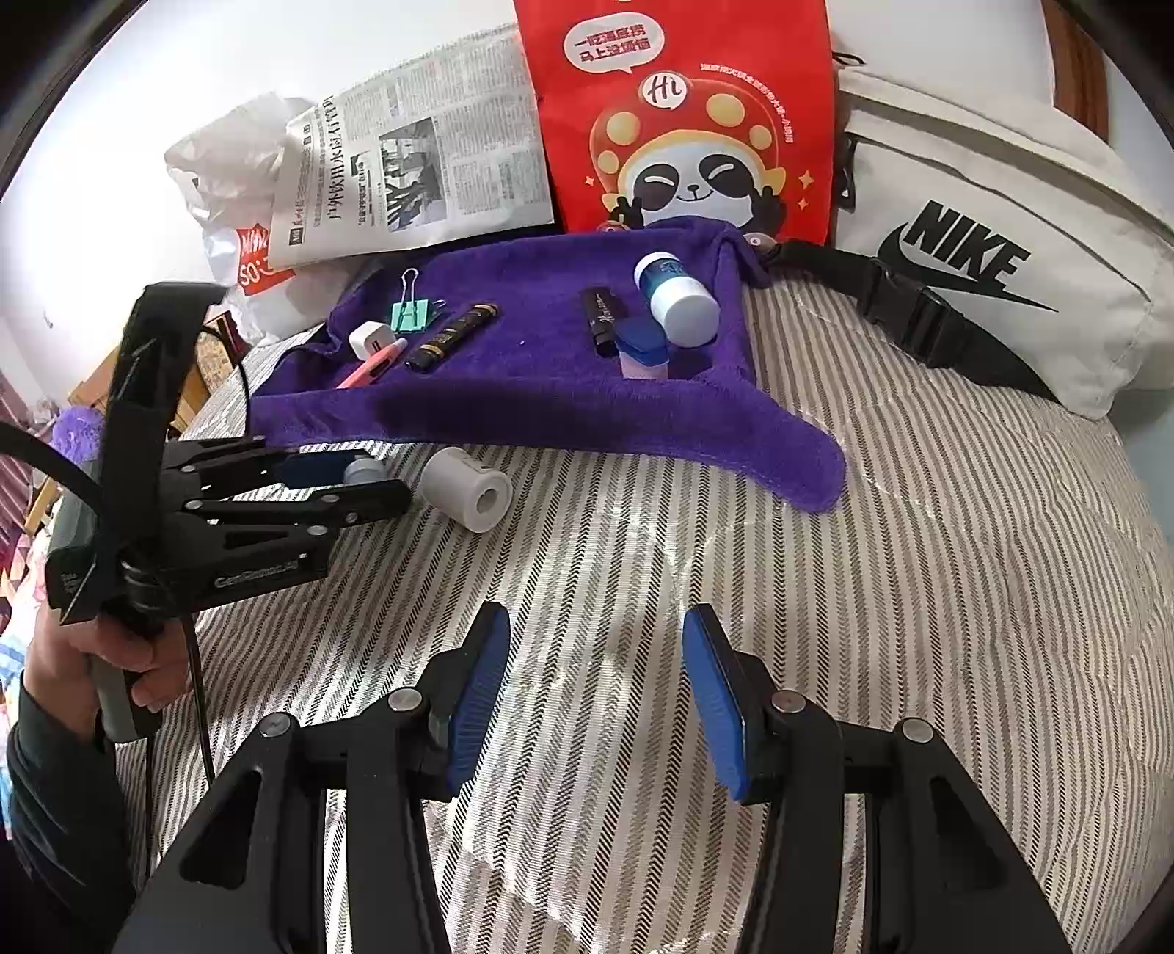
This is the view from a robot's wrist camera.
Question: gripper aperture needed for the blue lid?
Answer: Roughly 0.024 m

Question: I want to know how far the black strap at (919, 319) is from the blue lid at (642, 339).
Answer: Roughly 0.184 m

Question: Checking: how far is the black strap at (919, 319) from my camera right now?
Answer: Roughly 0.212 m

